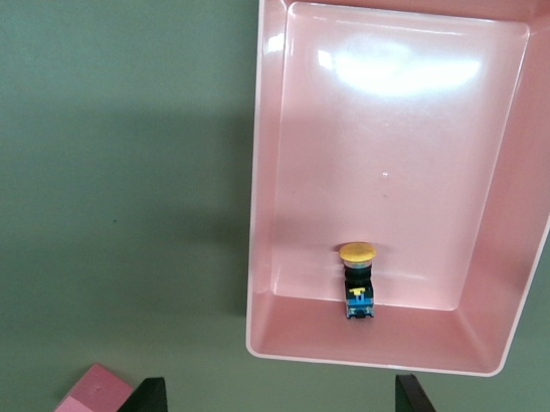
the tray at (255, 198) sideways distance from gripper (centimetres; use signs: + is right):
-2.8
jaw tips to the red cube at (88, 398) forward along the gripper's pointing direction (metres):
0.279
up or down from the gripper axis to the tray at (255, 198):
up
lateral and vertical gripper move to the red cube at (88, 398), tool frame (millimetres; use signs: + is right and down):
[-245, 162]
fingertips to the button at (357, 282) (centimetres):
25.0
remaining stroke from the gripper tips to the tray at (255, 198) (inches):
6.3
